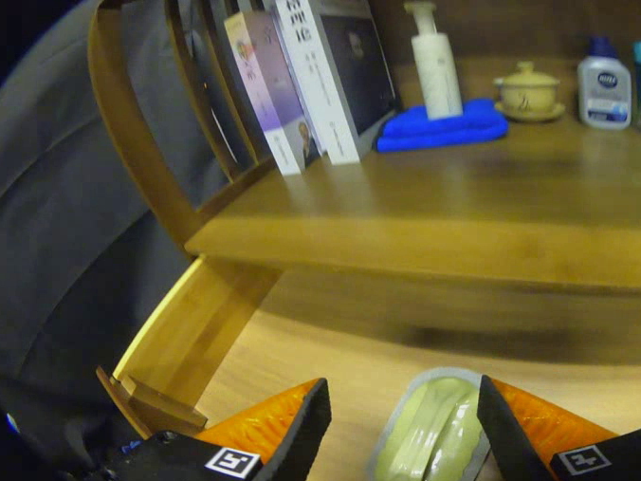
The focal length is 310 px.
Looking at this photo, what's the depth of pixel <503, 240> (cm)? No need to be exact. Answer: About 15 cm.
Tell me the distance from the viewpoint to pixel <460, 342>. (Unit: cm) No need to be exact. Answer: About 21 cm.
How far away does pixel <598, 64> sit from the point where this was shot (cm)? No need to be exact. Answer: About 17 cm.
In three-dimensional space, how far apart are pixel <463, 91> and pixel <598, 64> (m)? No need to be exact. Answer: About 0.21 m.
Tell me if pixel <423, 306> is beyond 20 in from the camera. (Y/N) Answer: N.
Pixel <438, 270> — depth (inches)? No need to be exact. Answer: About 6 in.
